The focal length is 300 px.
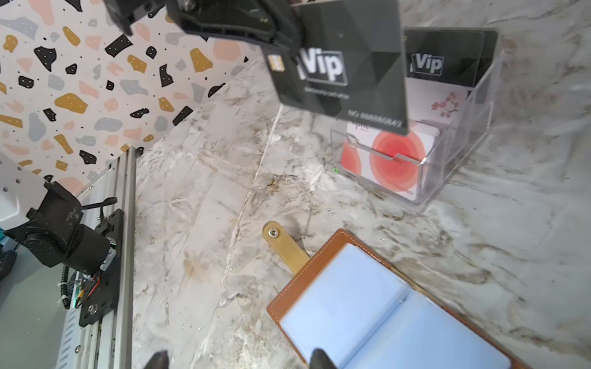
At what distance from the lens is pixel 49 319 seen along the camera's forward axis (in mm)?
419

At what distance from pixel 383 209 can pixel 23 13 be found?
678 millimetres

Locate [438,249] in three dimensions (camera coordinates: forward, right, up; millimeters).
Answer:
(260, 109, -49)

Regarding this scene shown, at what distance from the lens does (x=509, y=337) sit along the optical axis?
0.214m

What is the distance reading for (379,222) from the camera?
0.959ft

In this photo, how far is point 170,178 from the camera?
1.643 ft

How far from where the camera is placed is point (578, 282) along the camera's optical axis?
0.218 m

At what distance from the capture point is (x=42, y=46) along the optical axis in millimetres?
502

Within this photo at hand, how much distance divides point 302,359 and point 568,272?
0.184 m

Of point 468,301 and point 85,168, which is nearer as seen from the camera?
point 468,301

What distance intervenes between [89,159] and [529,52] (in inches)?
30.90

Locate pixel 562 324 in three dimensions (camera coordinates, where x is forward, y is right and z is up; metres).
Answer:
(0.208, 0.156, -0.079)

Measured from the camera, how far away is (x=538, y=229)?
0.797 feet

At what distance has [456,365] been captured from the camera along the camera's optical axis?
0.205 m

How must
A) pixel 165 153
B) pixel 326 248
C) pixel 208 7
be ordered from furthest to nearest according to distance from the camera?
pixel 165 153, pixel 326 248, pixel 208 7

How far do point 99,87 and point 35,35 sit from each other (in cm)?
13.2

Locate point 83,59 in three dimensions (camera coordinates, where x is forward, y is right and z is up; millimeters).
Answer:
(541, -432, 239)

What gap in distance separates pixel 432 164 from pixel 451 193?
0.035 metres

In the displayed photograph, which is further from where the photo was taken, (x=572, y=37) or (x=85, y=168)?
(x=85, y=168)

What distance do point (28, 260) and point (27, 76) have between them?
385 millimetres

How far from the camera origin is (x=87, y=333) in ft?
1.184

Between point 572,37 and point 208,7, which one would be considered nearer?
point 208,7

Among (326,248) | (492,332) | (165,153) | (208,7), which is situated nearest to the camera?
(208,7)
